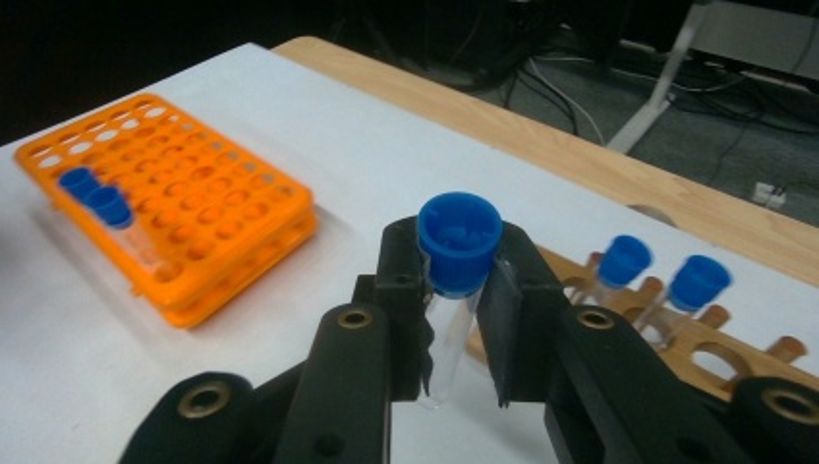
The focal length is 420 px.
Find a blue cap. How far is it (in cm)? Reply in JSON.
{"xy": [700, 281], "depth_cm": 15.4}
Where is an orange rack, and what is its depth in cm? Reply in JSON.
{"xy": [223, 209], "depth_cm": 29.4}
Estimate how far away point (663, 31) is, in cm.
178.2
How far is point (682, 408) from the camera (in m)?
0.050
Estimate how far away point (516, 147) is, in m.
0.446
